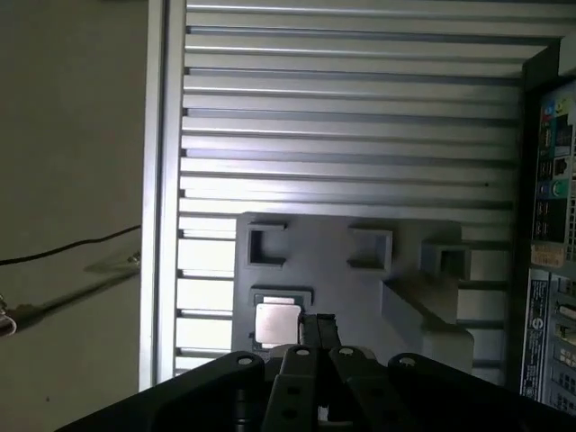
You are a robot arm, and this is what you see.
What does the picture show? A black gripper reaches over a grey fixture holding a small silvery square chip, on a slotted metal table beside a computer.
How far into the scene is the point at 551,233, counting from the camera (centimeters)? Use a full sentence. In camera coordinates, the point at 551,233 has a depth of 30.1 centimeters.
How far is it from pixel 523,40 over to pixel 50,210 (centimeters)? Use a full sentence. Taking depth into account, pixel 523,40 and pixel 50,210 are 132.3 centimeters apart.
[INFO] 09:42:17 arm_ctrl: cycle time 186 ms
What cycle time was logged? 186 ms
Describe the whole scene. A slotted metal table holds a dark grey fixture with several square holders, one of which has a shiny square chip in it. A black gripper comes in from the bottom, and part of a computer with colored ports is at the right edge. On the left is a plain dull surface with a thin black cable.
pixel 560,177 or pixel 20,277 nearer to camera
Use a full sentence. Of pixel 560,177 and pixel 20,277, the one in front from the camera's view is pixel 560,177.
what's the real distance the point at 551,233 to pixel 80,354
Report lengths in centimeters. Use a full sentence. A straight line from the point at 551,233 to pixel 80,354 would be 136.3 centimeters long.
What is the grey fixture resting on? It rests on a silvery metal table with parallel slots.
